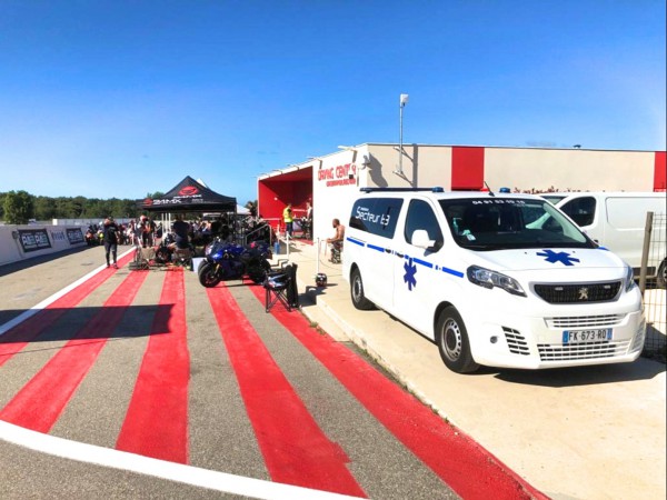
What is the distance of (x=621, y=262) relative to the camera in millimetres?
4793

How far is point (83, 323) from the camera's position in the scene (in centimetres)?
816

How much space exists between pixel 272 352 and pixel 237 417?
6.70ft

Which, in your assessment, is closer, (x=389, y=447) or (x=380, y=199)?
(x=389, y=447)

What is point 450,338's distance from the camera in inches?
200

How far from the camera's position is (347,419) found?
4254 mm

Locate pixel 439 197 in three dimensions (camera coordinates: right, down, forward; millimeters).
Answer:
(1366, -679, 5926)

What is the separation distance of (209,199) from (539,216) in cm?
1313

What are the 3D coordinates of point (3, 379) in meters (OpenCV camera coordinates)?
(-3.83, 1.51, 5.36)

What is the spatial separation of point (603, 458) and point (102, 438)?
3.97 meters

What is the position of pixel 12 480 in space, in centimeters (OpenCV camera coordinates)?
(-228, 164, 327)

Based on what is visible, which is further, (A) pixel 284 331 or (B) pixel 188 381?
(A) pixel 284 331

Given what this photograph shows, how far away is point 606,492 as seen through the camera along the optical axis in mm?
3002

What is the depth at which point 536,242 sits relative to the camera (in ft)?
16.9

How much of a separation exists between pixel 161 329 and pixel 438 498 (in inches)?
229

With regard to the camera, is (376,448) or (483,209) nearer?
(376,448)

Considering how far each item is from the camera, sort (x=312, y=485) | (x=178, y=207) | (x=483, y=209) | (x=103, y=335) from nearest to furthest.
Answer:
1. (x=312, y=485)
2. (x=483, y=209)
3. (x=103, y=335)
4. (x=178, y=207)

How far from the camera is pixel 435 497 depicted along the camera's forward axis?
3.10 meters

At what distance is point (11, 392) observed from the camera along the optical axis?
496 cm

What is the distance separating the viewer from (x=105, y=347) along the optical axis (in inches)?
263

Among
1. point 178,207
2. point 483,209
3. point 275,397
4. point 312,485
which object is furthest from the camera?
point 178,207

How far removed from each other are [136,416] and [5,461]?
1049 millimetres

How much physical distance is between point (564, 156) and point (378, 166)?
750 cm
